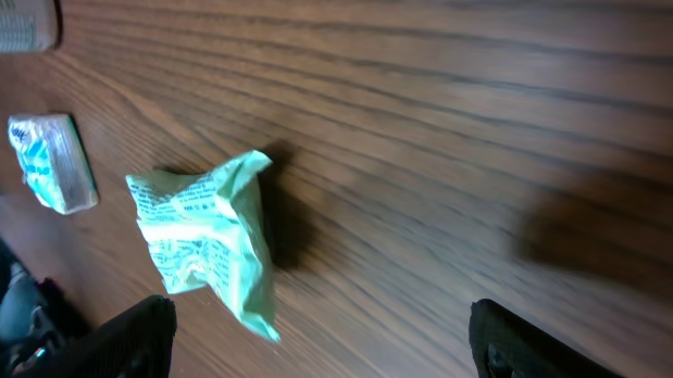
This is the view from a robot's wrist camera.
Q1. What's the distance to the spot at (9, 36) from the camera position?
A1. 20.5 cm

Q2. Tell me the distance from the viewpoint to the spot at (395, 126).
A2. 11.5 cm

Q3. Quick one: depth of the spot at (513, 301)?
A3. 11.1 cm

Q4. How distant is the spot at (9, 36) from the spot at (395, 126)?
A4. 24.3 cm

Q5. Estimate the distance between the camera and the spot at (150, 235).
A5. 18.1 cm

